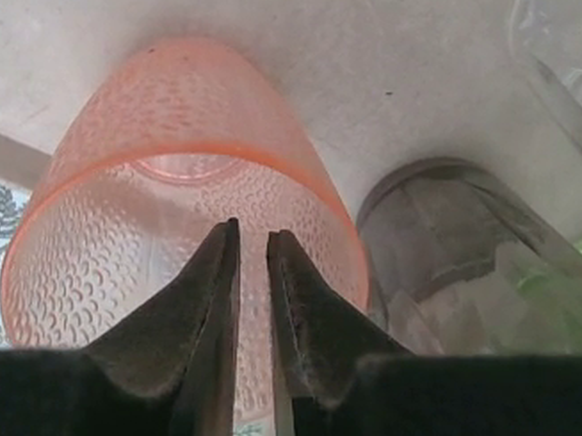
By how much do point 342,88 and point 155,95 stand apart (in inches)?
3.56

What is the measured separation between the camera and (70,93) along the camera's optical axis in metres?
0.220

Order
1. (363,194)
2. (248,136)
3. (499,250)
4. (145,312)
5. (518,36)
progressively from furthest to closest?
(363,194), (518,36), (499,250), (248,136), (145,312)

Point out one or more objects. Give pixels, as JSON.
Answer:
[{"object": "orange glass", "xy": [168, 175]}]

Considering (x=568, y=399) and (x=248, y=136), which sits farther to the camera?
(x=248, y=136)

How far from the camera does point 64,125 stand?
227mm

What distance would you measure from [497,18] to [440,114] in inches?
1.46

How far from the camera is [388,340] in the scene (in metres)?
0.090

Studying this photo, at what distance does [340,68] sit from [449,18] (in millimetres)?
38

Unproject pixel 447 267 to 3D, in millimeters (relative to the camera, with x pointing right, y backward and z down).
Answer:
(43, -196, 13)

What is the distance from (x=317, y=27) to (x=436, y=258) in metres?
0.080

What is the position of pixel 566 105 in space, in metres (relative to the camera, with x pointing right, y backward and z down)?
(0.097, -0.247, -0.040)

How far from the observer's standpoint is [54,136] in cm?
22.8

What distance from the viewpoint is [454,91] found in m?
0.238

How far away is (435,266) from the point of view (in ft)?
0.656

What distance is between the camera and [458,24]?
0.224m

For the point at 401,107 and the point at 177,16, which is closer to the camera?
the point at 177,16

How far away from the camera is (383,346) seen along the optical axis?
0.087 m
